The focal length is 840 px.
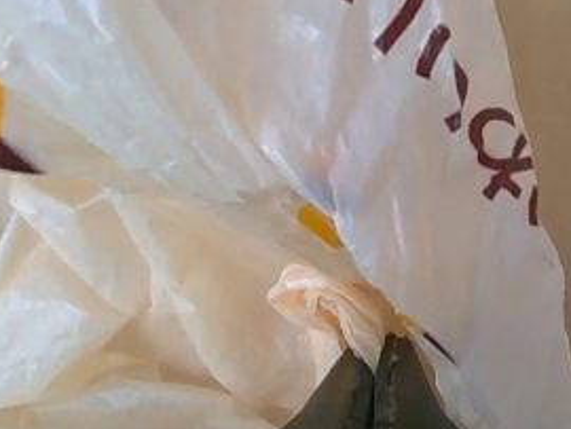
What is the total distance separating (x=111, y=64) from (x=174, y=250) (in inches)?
1.74

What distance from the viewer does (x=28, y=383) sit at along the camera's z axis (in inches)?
7.10

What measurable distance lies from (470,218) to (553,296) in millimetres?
19

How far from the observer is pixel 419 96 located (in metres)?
0.114

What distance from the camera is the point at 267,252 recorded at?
15.0 cm

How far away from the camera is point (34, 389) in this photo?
18.0 centimetres

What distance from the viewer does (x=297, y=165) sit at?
0.387 ft

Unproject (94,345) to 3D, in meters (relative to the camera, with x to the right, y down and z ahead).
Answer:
(-0.038, 0.026, 0.173)

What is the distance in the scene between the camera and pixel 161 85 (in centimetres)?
12.3

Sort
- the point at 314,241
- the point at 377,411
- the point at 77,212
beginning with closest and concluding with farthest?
the point at 377,411
the point at 314,241
the point at 77,212

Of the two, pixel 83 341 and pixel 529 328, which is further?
pixel 83 341

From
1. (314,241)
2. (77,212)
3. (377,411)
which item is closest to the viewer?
(377,411)

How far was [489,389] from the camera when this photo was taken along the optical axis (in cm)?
12.1

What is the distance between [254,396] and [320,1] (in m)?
0.077

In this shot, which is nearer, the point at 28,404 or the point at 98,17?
the point at 98,17

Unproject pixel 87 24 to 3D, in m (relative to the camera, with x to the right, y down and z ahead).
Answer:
(-0.027, -0.026, 0.123)

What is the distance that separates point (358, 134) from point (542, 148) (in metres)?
0.043

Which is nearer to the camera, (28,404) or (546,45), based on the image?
(546,45)

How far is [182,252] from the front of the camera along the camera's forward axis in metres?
0.157

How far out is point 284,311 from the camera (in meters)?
0.144

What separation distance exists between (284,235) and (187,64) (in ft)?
0.098

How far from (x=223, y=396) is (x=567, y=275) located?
6.9 cm

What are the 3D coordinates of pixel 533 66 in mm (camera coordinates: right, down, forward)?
(42, -25, 139)
